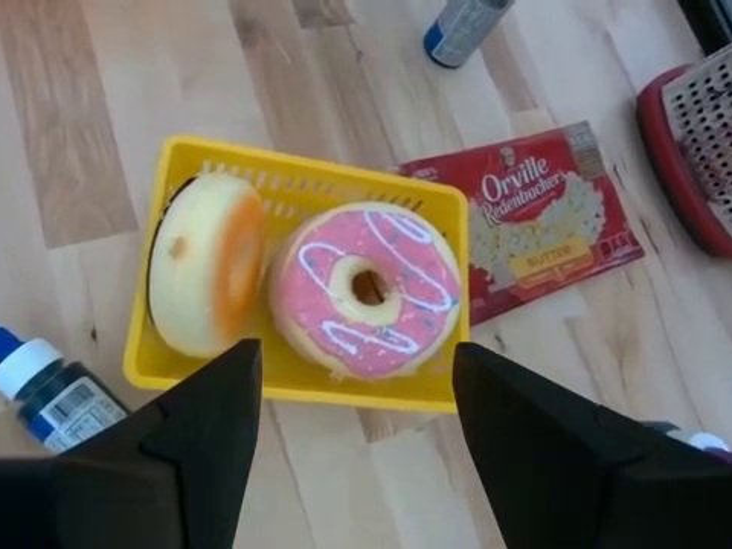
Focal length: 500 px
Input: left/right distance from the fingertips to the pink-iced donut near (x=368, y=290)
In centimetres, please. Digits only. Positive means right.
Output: +1.5
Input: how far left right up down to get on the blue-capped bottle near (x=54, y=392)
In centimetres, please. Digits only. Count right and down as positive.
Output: [-12.1, +6.5]
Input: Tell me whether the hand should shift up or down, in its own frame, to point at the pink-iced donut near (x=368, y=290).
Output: down
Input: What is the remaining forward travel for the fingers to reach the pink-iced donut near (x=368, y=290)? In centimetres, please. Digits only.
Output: 11.8
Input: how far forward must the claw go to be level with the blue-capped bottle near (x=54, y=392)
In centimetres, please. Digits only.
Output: 8.3
